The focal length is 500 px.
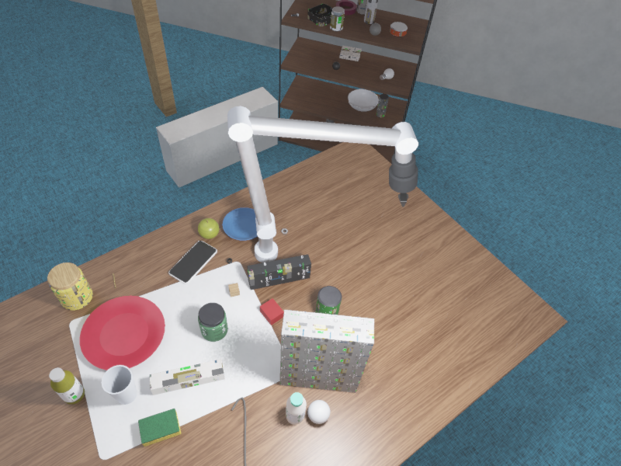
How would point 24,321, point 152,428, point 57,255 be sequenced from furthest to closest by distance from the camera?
point 57,255 → point 24,321 → point 152,428

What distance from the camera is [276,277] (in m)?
1.471

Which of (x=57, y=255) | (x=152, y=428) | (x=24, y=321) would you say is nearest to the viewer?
(x=152, y=428)

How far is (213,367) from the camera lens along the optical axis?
1.293 metres

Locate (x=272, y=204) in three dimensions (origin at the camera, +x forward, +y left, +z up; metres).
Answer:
(1.701, 0.129, 0.097)

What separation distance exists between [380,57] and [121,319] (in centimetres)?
207.0

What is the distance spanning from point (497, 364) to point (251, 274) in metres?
0.735

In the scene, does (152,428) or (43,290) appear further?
(43,290)

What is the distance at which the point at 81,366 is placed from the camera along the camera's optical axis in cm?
131.5

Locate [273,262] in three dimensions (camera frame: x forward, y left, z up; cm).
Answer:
(145.8, 10.8, -8.5)

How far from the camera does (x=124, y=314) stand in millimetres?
1409

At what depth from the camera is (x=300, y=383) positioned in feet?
4.244

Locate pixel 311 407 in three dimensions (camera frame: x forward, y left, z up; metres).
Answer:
(1.240, -0.003, -0.434)

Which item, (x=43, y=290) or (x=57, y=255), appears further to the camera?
(x=57, y=255)

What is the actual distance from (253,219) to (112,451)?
2.568 ft

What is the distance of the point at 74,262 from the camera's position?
2.467 meters

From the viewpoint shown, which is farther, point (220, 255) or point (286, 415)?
point (220, 255)

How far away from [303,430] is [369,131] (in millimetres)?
761

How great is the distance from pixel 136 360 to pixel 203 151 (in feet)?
5.320

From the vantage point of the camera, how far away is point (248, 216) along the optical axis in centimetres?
165.2

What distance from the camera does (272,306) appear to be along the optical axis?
1424 millimetres

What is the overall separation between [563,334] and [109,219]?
236.3 cm

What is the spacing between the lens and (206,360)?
4.414ft
